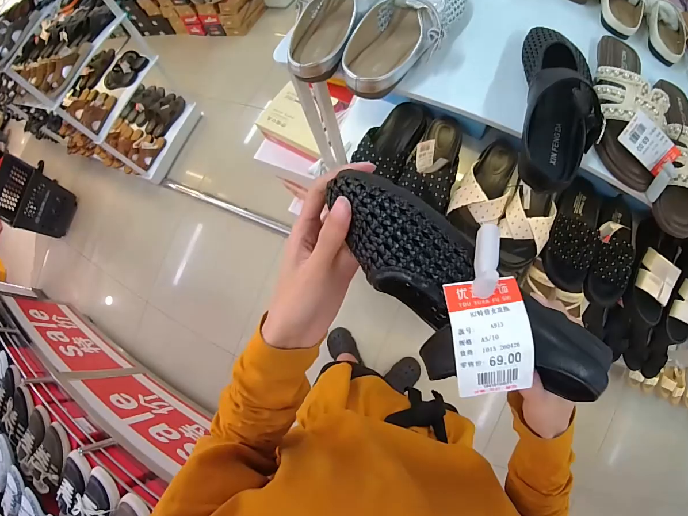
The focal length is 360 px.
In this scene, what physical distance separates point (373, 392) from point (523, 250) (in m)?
0.372

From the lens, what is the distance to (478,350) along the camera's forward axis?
176 millimetres

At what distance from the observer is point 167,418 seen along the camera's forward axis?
3.621ft

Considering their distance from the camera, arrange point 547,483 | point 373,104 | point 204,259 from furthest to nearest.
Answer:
point 204,259, point 373,104, point 547,483

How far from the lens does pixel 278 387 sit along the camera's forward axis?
12.10 inches

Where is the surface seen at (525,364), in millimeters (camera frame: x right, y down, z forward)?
(101, 59, 173)

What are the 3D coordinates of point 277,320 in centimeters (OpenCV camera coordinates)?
(-5.1, 4.7, 26.3)

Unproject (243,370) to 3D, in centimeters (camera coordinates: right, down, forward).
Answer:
(-9.5, 10.2, 30.5)

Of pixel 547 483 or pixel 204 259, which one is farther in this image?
pixel 204 259

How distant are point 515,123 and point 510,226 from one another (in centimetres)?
27.4

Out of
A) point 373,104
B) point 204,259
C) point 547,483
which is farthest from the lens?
point 204,259

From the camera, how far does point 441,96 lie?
1.100 ft

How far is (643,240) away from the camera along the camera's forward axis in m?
0.543

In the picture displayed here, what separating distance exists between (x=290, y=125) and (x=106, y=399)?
1.096m

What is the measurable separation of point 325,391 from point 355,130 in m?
0.509

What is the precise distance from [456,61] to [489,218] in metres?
0.300

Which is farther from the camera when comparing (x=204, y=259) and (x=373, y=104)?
(x=204, y=259)

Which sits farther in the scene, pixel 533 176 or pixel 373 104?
pixel 373 104

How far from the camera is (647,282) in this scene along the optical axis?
0.486 metres

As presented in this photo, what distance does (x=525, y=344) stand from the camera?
17.1 centimetres

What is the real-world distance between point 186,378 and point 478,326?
68.30 inches

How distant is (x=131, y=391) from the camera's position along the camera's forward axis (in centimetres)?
117.4

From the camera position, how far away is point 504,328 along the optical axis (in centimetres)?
17.4
